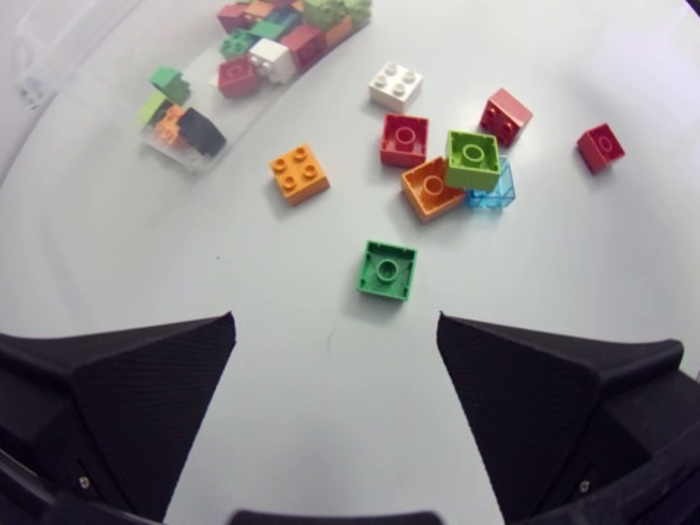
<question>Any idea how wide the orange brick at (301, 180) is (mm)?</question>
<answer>approx. 30 mm</answer>
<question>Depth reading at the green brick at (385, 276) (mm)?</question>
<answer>approx. 206 mm</answer>
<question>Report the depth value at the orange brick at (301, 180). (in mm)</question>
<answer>approx. 222 mm</answer>
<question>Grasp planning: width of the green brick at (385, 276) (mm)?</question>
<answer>approx. 33 mm</answer>
